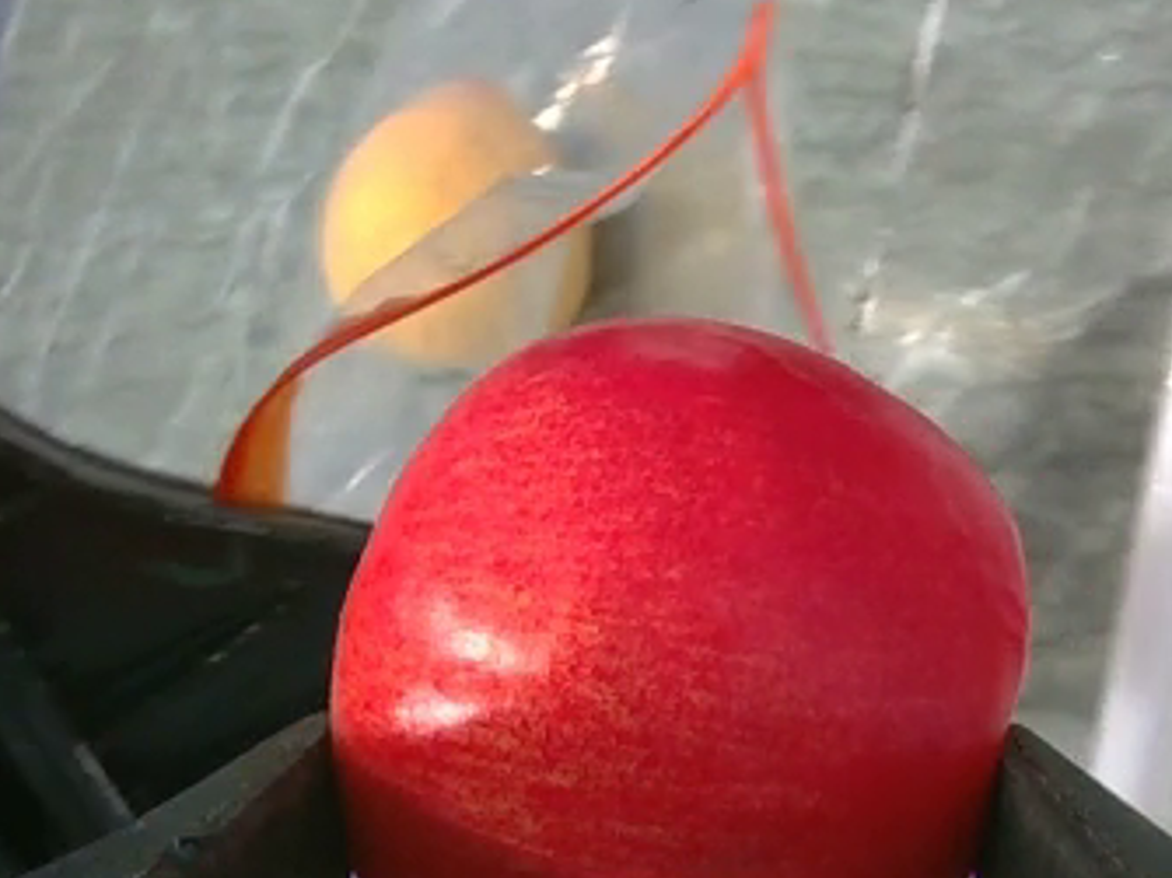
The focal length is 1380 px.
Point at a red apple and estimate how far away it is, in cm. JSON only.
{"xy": [676, 669], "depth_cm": 11.8}
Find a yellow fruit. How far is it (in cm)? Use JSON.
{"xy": [460, 138], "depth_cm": 37.8}
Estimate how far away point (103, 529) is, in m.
0.22
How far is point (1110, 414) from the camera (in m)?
0.33
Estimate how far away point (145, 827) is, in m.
0.11
